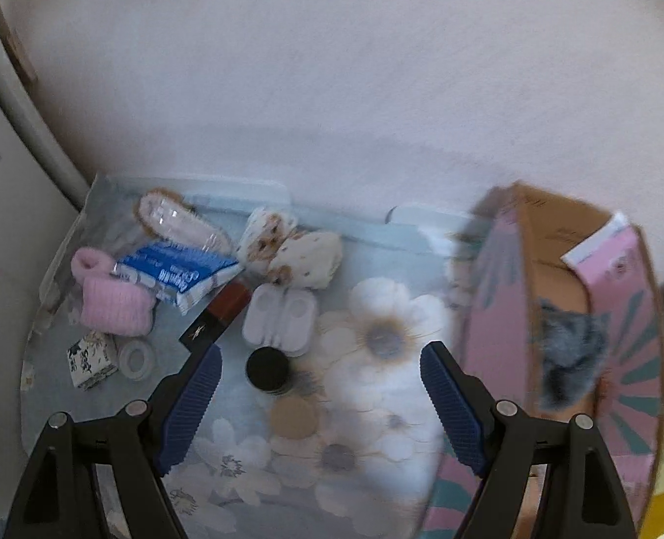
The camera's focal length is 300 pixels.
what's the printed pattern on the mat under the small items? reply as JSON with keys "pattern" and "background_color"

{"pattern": "large white flowers", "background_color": "light blue-grey"}

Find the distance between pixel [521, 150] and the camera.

178 mm

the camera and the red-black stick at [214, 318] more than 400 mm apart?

no

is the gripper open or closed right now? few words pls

open, jaws wide apart

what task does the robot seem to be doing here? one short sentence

It looks like it's tidying small items off the mat into the cardboard box.

